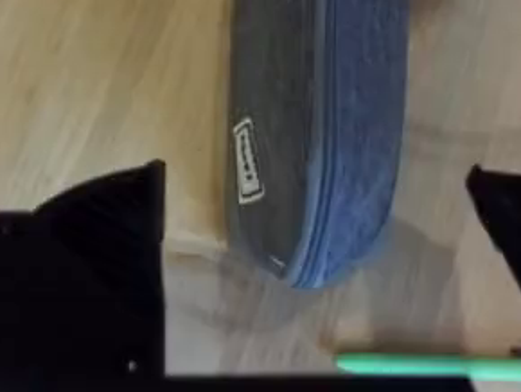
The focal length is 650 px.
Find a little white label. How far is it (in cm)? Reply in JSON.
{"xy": [250, 187], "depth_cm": 29.6}
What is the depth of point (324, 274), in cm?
27.3
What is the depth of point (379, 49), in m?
0.284
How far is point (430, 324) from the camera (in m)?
0.321
